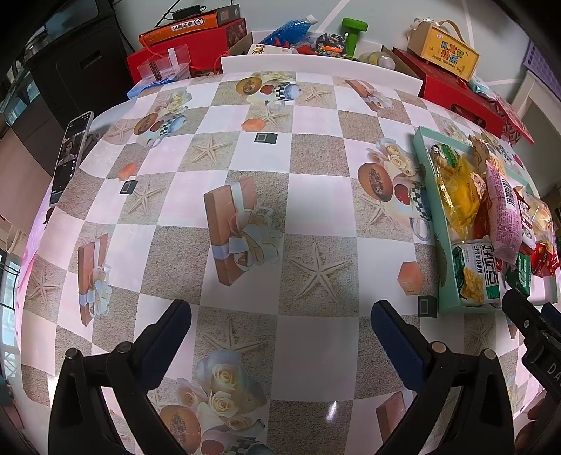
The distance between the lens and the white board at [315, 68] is 29.6 cm.
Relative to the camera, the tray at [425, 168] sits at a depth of 19.4 cm.
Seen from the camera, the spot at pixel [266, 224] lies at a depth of 18.1 cm.
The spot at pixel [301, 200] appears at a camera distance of 19.0 cm.
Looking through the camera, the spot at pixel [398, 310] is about 14.9 cm away.
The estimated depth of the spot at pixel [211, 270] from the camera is 16.6 cm.
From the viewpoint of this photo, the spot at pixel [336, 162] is 20.9 cm away.
